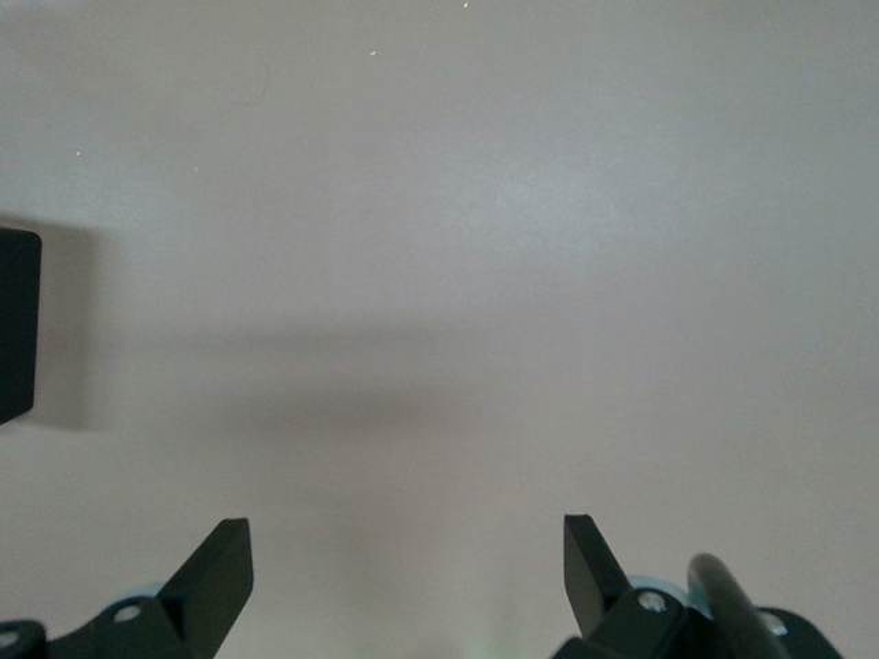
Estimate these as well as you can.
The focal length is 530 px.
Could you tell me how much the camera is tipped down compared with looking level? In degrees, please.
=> approximately 83°
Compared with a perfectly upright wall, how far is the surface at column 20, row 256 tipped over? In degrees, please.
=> approximately 5°
